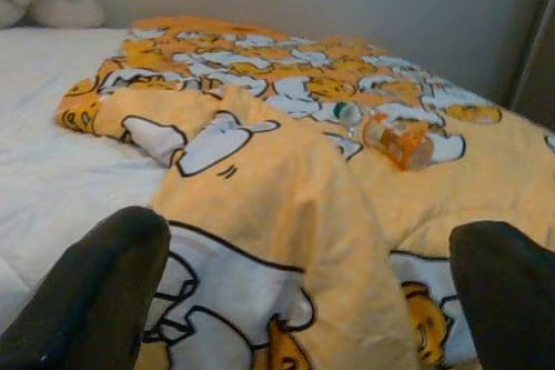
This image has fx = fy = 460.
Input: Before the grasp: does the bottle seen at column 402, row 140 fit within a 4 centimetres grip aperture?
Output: no
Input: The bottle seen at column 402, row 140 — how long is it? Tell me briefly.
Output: Around 10.5 centimetres long.
